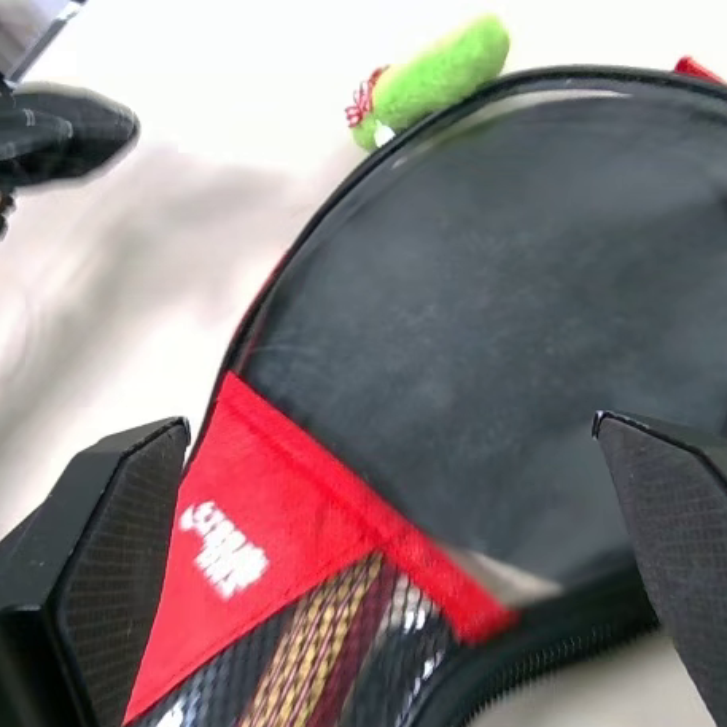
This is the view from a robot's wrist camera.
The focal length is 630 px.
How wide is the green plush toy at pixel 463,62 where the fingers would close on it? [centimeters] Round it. I'd estimate 2 centimeters.
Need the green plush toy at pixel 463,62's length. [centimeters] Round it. close to 7 centimeters
